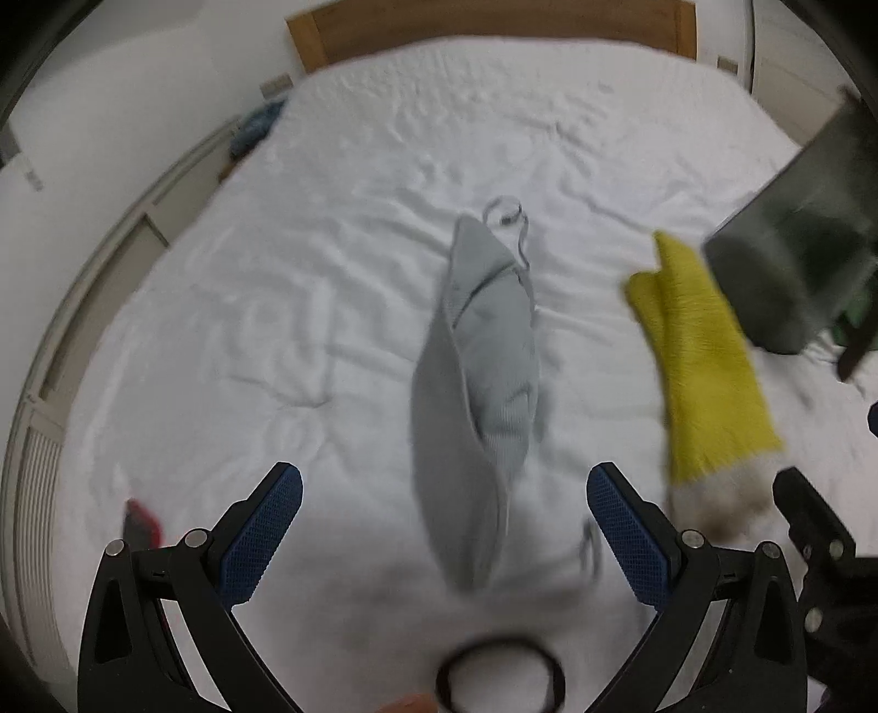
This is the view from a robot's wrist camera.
Question: Does the pale grey soft pouch at column 477, row 374 measure wider than 0.034 meters across?
Answer: Yes

Question: Find the distance between the yellow cloth at column 718, row 414 and the camera. Use m.
Answer: 0.139 meters

